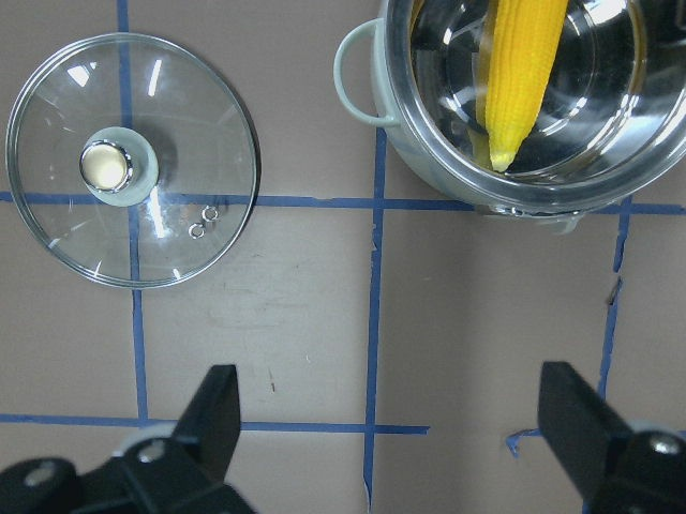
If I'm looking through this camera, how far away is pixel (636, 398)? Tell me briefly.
Measured from the camera, pixel (636, 398) is 0.521 meters away.

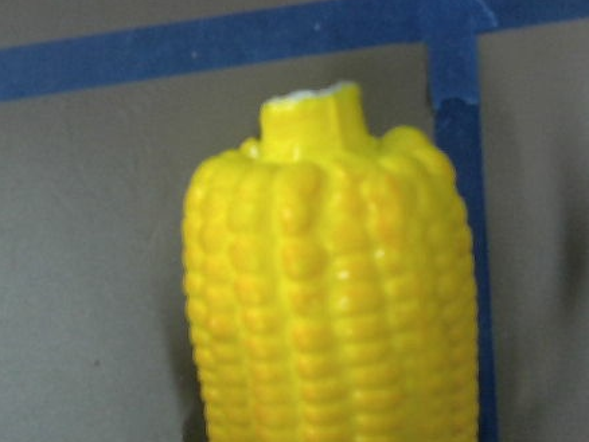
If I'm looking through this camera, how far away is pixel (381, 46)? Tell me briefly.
Measured from the camera, pixel (381, 46) is 0.128 meters away.

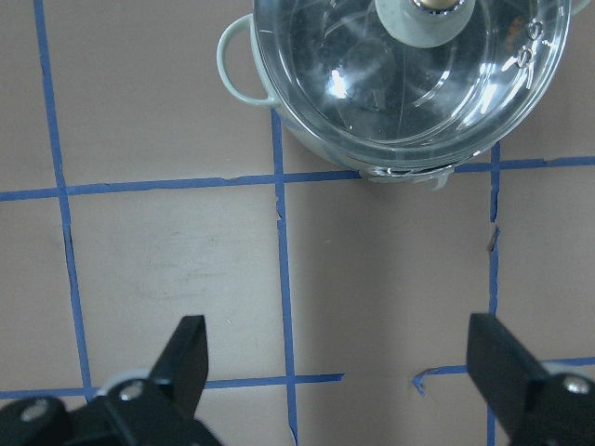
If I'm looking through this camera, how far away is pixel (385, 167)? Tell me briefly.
Measured from the camera, pixel (385, 167) is 0.347 meters away.

